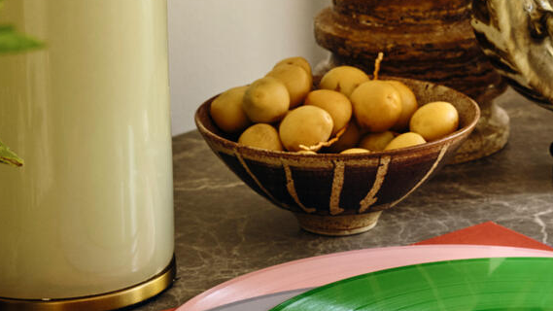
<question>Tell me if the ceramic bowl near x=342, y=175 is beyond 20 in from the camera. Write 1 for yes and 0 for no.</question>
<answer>1</answer>
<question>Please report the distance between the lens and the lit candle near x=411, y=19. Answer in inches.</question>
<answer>I'd say 43.6 in.</answer>
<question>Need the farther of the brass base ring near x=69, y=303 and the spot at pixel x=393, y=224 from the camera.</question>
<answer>Farther: the spot at pixel x=393, y=224</answer>
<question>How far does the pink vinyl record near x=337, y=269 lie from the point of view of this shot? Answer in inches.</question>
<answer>36.9 in.</answer>
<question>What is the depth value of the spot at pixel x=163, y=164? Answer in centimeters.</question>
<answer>91.1 cm from the camera.</answer>
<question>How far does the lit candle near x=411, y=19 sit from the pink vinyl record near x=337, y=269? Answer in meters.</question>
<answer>Around 0.240 m.</answer>
